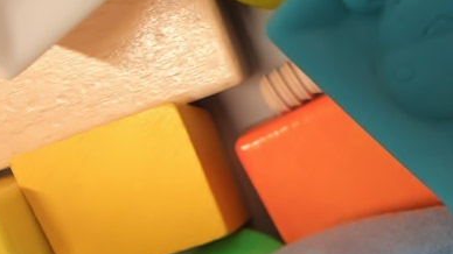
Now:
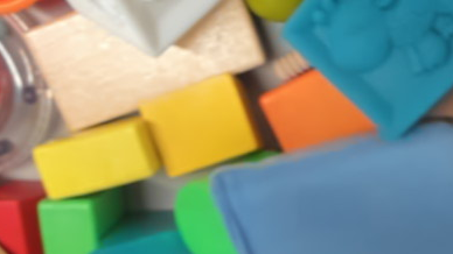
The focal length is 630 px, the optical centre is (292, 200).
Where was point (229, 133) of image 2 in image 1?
[180, 209]
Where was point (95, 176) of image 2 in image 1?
out of view
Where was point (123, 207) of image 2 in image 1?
out of view
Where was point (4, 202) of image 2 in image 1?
out of view
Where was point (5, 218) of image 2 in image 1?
out of view
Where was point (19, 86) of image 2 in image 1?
out of view
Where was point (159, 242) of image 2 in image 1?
out of view
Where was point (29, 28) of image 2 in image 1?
out of view
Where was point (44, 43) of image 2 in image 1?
out of view
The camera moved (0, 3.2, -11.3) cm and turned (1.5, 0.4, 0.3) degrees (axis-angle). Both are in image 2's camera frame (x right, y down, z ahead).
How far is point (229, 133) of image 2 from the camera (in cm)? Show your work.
Match in image 1: (180, 209)
Lens distortion: small
With the camera's turn undone = (180, 209) rotated by (-1.5, -0.4, -0.3) degrees = (175, 226)
Shift in y = 226 - 133 = 93 px
Pixels from centre = 226 - 200 = 26 px
Depth = (focal length * move down - pixels from centre * move ahead) / shift = (630 * 3.2 - 26 * (-11.3)) / 93 = (2016 - (-293.8)) / 93 = 2309.8 / 93 = 24.8 cm
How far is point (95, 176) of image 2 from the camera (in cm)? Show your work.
Match in image 1: out of view, so can't triangulate
Depth ~ 24.0 cm
